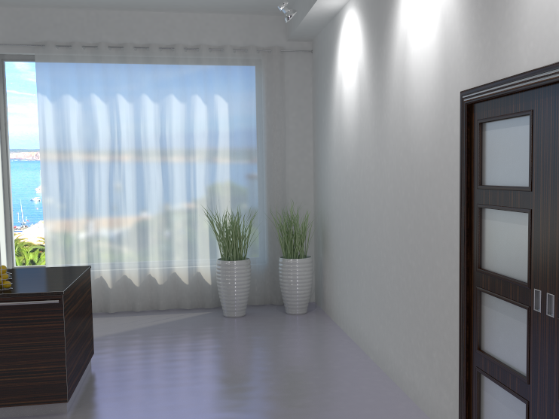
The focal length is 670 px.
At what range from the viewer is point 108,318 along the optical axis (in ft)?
25.1

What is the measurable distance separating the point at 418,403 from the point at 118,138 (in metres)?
4.87

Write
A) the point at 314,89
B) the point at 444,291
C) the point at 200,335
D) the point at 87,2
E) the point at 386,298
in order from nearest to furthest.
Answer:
the point at 444,291 → the point at 386,298 → the point at 200,335 → the point at 87,2 → the point at 314,89

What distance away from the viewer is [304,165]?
27.0 feet

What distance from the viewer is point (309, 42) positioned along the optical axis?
8166 mm

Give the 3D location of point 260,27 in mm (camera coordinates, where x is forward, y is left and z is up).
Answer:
(8076, 225, 2176)

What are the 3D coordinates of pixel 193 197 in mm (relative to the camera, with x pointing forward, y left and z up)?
(8020, 1020, 141)

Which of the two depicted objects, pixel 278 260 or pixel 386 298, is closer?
pixel 386 298

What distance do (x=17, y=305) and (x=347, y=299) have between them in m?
3.17

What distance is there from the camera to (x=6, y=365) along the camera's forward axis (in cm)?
450

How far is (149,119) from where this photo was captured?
25.9ft

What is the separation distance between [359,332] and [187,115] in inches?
134

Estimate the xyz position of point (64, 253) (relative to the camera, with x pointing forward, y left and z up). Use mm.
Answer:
(7809, 2459, -504)

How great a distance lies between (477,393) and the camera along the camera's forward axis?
359cm

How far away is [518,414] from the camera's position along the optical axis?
10.4 ft

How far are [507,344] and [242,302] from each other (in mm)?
4551

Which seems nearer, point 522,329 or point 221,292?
point 522,329

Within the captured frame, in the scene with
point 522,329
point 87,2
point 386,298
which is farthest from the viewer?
point 87,2

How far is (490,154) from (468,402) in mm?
1416

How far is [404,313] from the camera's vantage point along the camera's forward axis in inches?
188

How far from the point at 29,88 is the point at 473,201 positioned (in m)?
5.96

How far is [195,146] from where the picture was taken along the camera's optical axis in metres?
8.00
